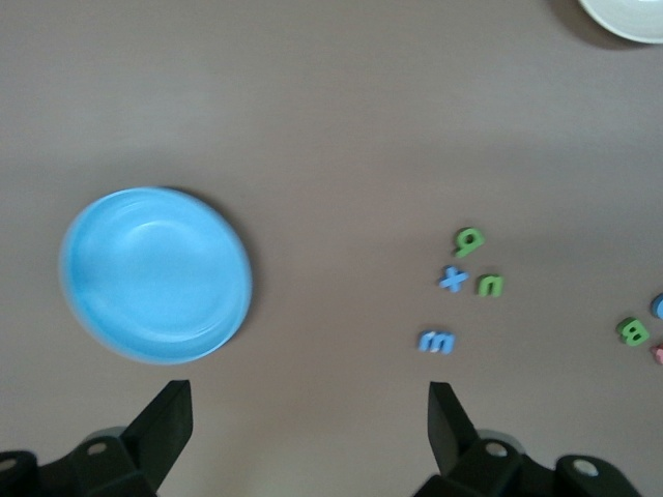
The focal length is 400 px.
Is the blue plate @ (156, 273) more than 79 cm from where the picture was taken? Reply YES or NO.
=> NO
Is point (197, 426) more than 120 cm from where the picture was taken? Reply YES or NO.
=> NO
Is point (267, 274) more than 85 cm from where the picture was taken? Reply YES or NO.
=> NO
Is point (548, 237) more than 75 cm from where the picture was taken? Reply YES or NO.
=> NO
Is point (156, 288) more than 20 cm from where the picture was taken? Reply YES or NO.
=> YES
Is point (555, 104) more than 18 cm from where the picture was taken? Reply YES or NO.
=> YES
